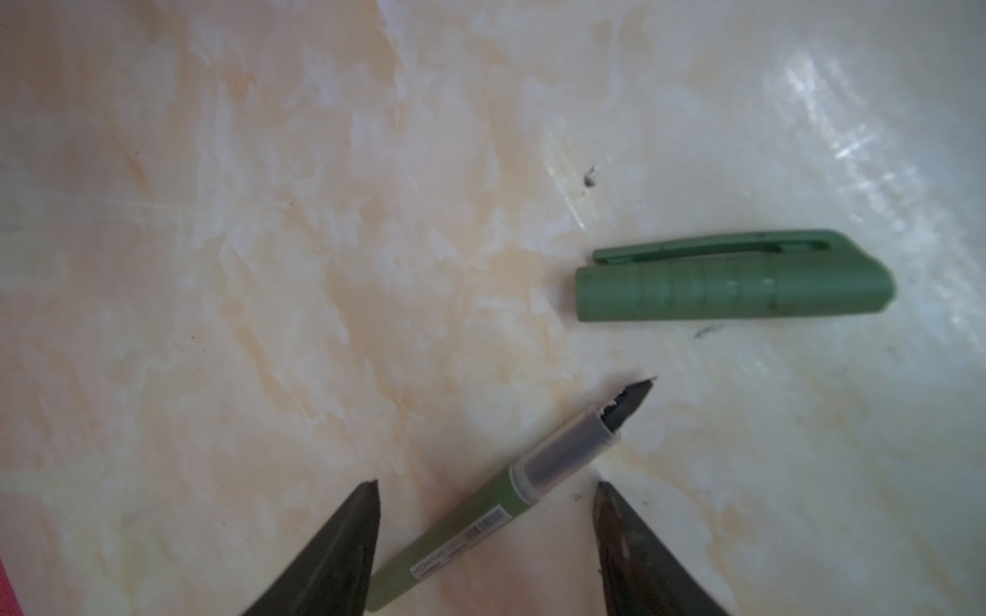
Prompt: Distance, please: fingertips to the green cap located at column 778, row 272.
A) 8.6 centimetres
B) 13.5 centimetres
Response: A

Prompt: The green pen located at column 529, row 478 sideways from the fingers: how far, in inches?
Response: 0.5 inches right.

